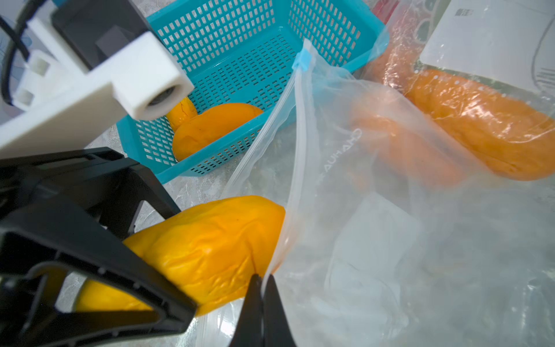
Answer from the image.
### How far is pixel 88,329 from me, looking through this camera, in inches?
Approx. 3.1 inches

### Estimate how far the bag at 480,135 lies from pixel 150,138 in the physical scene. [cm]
Approx. 39.5 centimetres

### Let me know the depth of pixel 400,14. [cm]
Approx. 22.2 centimetres

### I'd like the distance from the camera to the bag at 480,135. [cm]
Approx. 19.5 centimetres

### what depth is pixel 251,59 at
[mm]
Approx. 398 millimetres

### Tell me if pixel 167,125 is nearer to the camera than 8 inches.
No

